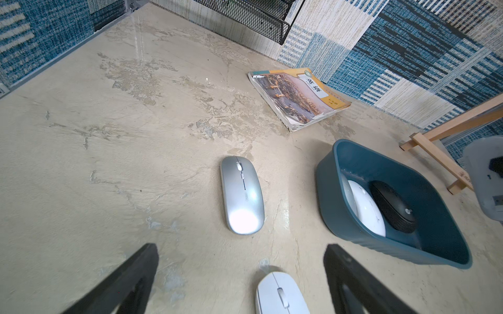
How far to go forward till I'm level with the black mouse @ (x=397, y=213), in millimetres? Answer: about 175 mm
How far forward, along the gripper's axis, is the dark teal storage box @ (x=435, y=244) from the tips of the jaws, in millimetres? Answer: about 149 mm
Would moving the gripper 200 mm in its pointing direction leave it still before the silver mouse @ (x=243, y=201)? Answer: no
From the end effector's own viewpoint, up or down to point at the white mouse @ (x=278, y=297)? Answer: down
